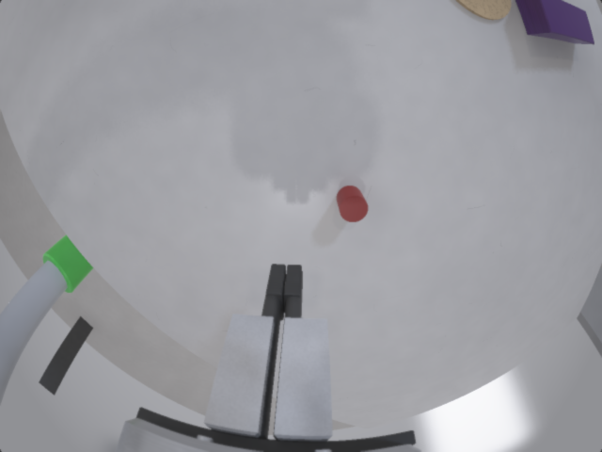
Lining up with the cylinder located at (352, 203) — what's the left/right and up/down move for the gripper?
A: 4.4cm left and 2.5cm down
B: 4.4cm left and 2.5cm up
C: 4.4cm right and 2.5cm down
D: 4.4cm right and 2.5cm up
D
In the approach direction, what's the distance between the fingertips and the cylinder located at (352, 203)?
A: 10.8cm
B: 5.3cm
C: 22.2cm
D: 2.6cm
B
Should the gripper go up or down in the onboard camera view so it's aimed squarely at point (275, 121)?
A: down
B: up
B
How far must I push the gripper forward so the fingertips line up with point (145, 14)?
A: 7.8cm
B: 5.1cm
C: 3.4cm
A
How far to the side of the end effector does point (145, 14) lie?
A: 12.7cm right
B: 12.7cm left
B
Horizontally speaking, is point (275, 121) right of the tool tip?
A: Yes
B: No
B
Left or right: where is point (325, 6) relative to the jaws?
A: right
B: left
A
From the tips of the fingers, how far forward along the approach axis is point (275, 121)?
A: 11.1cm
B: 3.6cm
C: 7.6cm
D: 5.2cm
C
